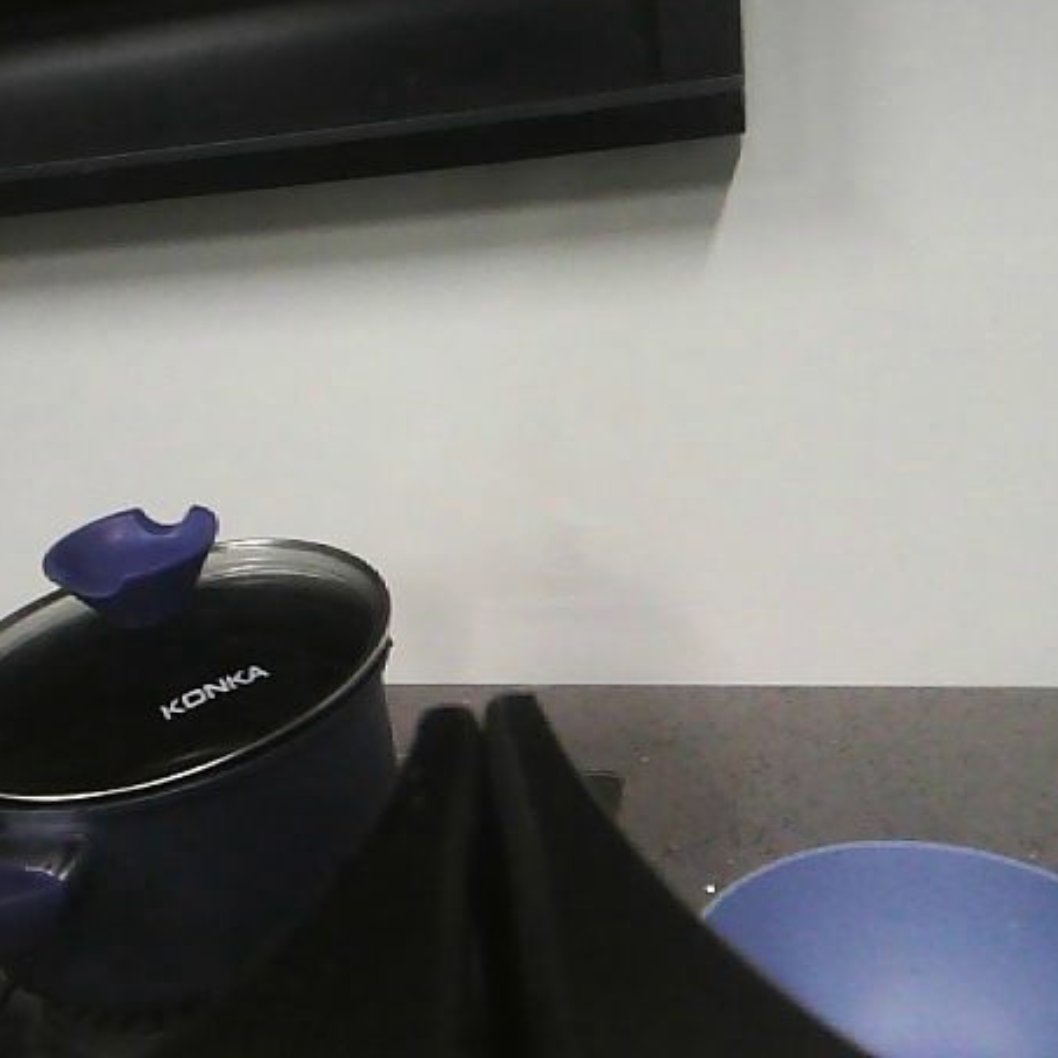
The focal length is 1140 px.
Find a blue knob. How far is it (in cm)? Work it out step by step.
Pixel: (134, 559)
Opposite edges: (43, 571), (201, 566)
Span in the image = √((201 − 43)² + (571 − 566)²) = 158 px
Physical span ≈ 5.7 cm
Depth = focal length × physical span / span in the image = 1140 × 5.7 / 158 = 41.1 cm
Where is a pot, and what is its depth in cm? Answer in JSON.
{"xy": [178, 834], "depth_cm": 35.6}
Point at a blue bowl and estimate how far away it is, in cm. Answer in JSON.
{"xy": [975, 956], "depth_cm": 38.7}
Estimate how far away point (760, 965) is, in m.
0.385
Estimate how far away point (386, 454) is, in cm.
66.1
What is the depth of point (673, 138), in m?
0.507
